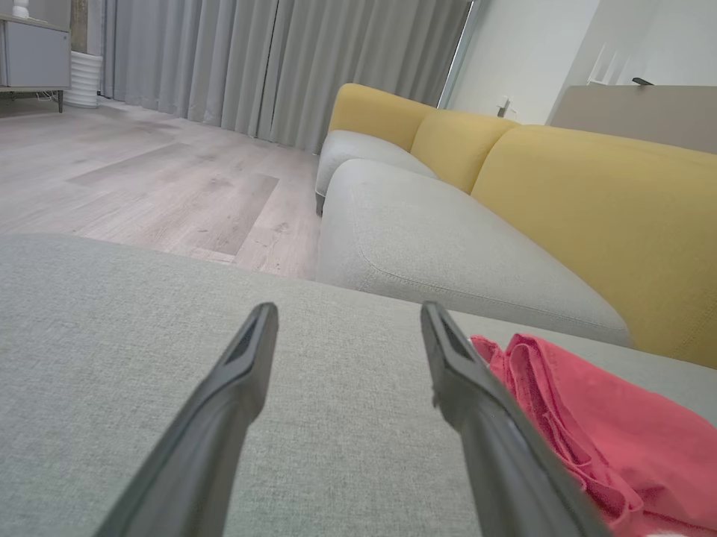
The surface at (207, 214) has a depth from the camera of 142.3 centimetres.
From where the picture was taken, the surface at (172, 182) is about 163.9 centimetres away.
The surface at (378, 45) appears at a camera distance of 315.5 centimetres.
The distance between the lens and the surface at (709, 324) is 62.2 centimetres.
